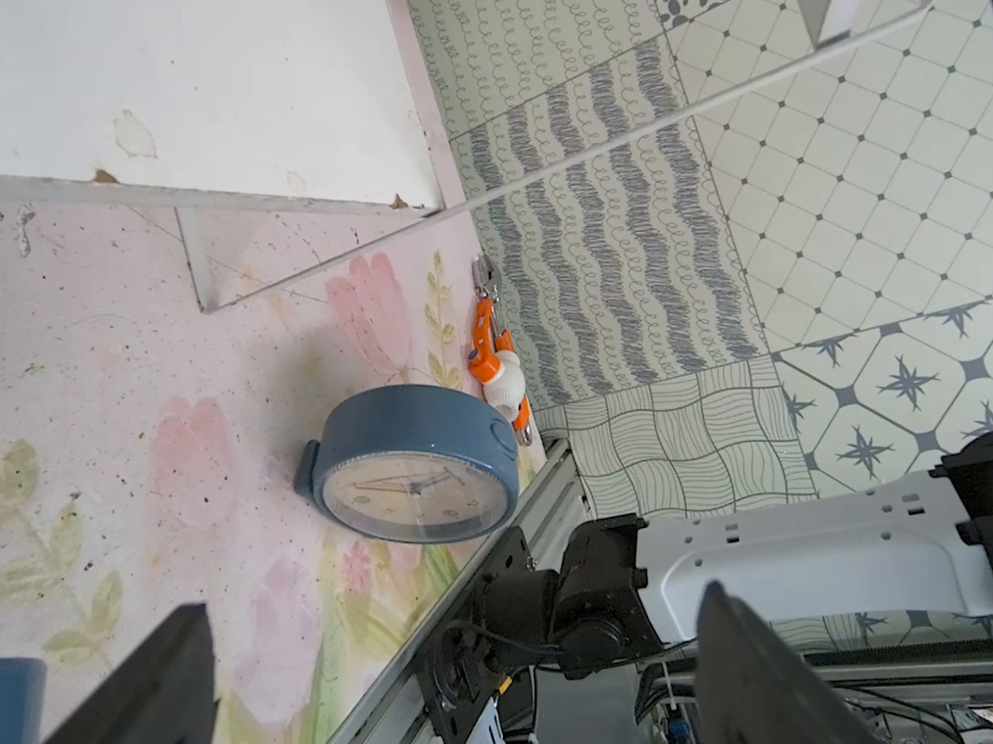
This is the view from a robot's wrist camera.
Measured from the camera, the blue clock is 356 mm away.
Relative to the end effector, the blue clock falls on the left.
